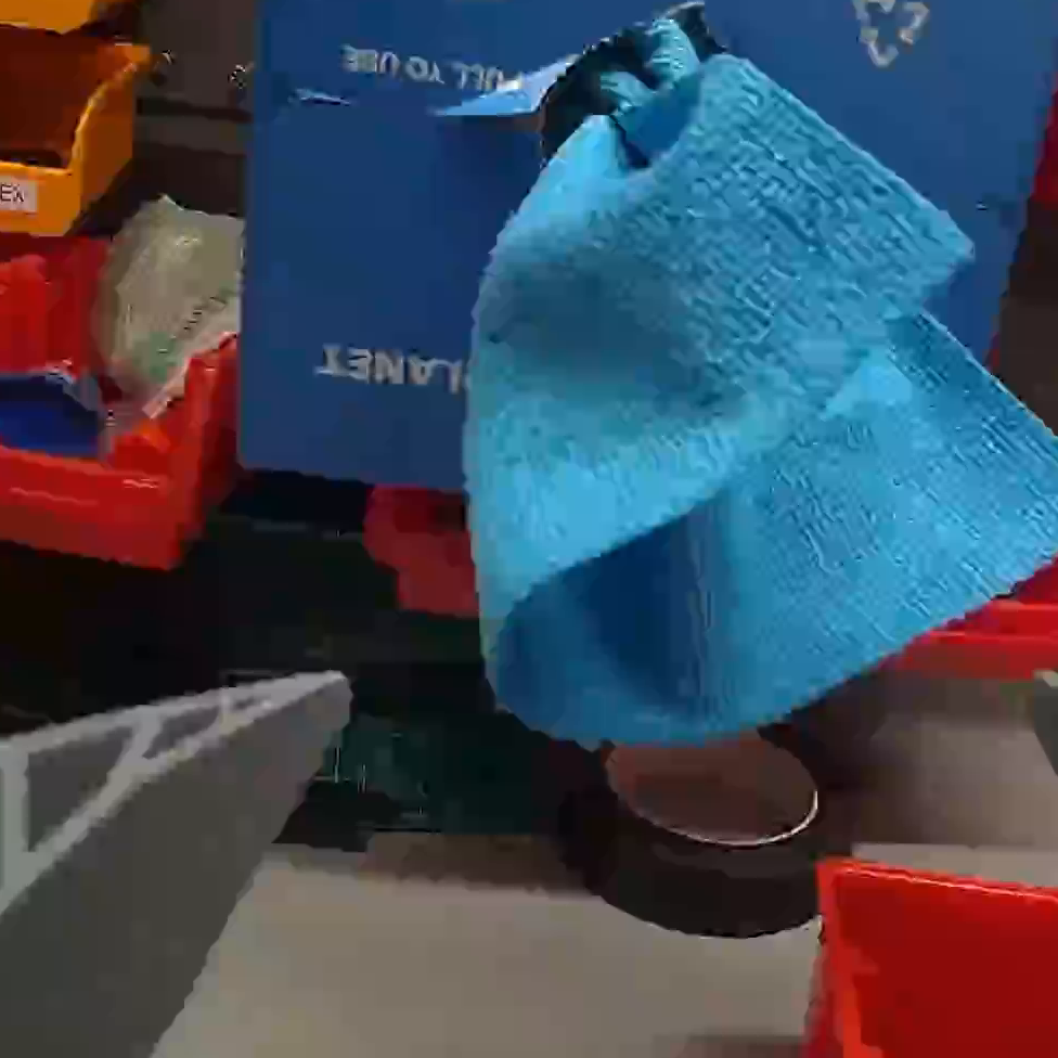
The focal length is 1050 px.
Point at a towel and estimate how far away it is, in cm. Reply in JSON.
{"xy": [672, 389], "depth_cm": 15.7}
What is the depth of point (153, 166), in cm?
45.3
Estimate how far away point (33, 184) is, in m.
0.38
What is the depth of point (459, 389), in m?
0.25
